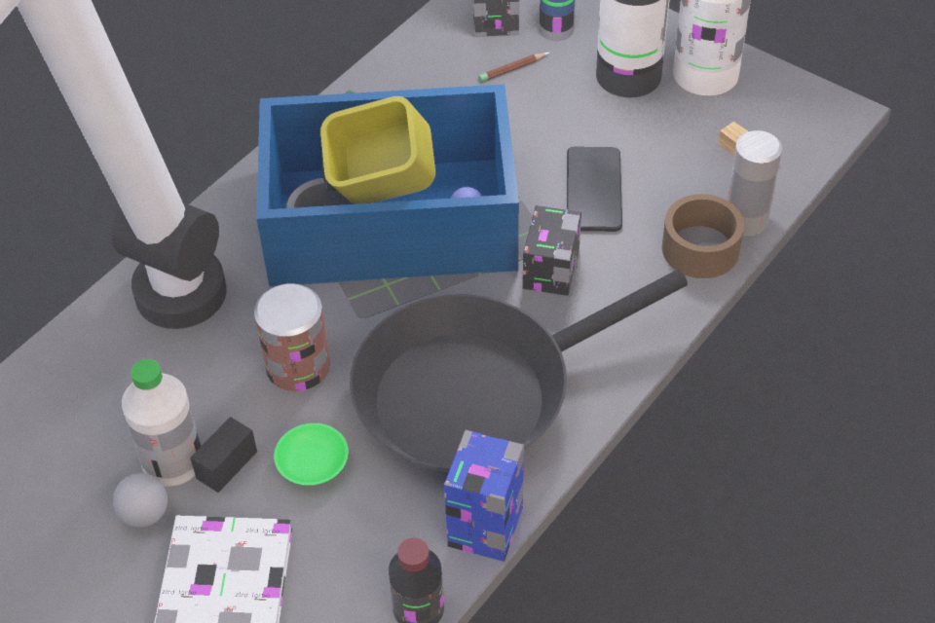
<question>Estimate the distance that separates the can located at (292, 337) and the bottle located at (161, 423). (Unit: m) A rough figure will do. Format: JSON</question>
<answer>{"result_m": 0.2}</answer>
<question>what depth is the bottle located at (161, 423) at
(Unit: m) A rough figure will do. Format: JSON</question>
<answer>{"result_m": 1.6}</answer>
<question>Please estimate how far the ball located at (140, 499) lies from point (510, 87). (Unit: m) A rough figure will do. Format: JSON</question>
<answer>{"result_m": 0.8}</answer>
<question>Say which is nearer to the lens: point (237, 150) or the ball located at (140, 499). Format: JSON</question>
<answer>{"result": "ball located at (140, 499)"}</answer>
